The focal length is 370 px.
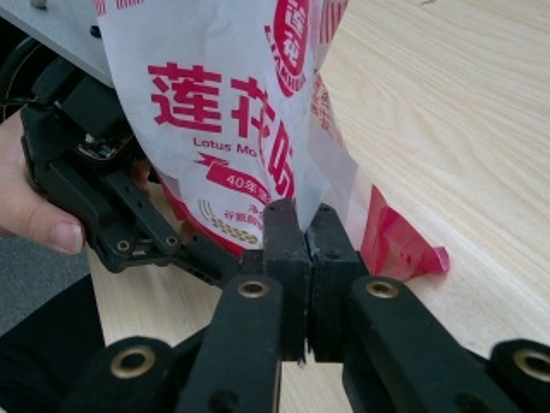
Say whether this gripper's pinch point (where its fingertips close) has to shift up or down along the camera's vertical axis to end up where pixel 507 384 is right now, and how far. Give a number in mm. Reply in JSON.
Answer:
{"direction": "down", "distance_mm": 19}

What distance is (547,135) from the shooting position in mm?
250

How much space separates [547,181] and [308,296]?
0.714 feet

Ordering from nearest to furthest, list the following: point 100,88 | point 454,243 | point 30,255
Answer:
point 100,88 < point 454,243 < point 30,255

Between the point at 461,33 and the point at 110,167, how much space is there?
1.067 feet

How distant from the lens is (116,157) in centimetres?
17.8

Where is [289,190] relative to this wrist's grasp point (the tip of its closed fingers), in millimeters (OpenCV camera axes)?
(-1, -12, 5)

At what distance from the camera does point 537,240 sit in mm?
207

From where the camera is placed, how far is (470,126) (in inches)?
10.53

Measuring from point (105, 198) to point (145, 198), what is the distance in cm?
1.8

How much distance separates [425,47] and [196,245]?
283mm

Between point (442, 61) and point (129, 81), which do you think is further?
point (442, 61)

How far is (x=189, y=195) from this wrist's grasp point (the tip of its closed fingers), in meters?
0.062

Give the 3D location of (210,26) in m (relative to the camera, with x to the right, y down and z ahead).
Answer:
(-0.016, -0.044, 0.090)

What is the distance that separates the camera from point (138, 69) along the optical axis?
0.124 meters

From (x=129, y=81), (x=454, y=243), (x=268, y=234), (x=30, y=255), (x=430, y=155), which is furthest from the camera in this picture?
(x=30, y=255)

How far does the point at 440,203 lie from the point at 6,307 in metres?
1.226

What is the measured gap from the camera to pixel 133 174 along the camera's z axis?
0.648 feet

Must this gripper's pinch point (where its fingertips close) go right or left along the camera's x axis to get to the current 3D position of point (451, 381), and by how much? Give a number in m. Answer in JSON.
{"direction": "right", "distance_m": 0.018}

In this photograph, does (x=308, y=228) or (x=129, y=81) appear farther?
(x=129, y=81)

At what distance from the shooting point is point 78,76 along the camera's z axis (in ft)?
0.530

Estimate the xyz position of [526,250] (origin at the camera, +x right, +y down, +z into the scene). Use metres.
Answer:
(0.135, 0.024, 0.204)

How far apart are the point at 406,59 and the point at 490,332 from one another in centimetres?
24.1

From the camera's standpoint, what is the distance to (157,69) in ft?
0.403

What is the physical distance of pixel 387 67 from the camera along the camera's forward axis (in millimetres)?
327

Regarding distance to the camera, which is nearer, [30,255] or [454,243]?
[454,243]

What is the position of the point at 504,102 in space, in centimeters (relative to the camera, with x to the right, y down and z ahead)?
(16.7, -7.6, 27.6)
